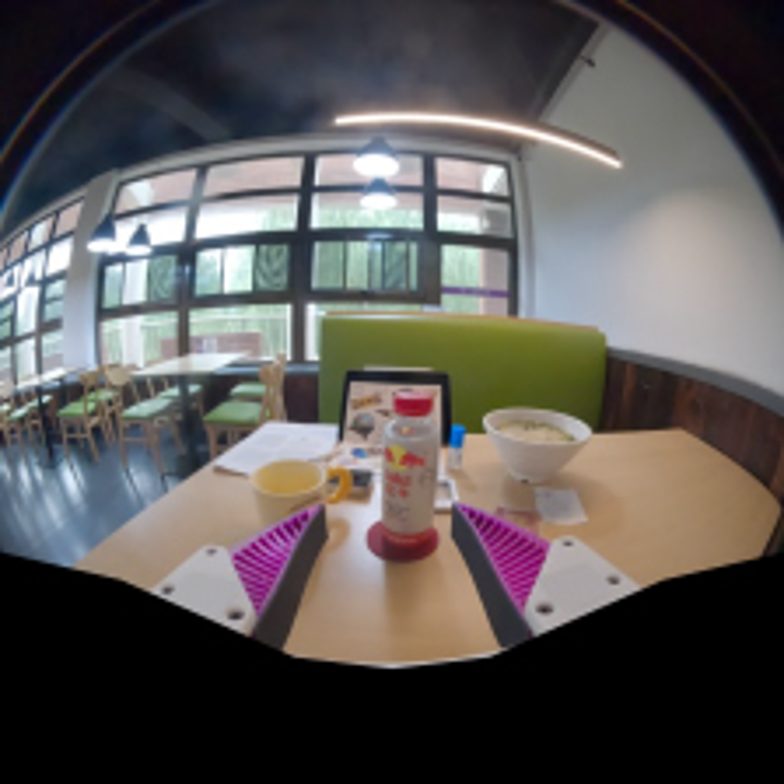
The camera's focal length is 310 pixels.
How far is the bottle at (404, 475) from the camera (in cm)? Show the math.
Actual size ≈ 5.4 cm
Edge pixels: (381, 475), (434, 477)
Apparent size = √((434 - 381)² + (477 - 475)²) = 53 px
Depth = focal length · actual size / apparent size = 310 · 5.4 / 53 = 31.6 cm
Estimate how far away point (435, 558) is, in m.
0.307
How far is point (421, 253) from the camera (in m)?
2.829
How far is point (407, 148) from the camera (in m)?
2.420
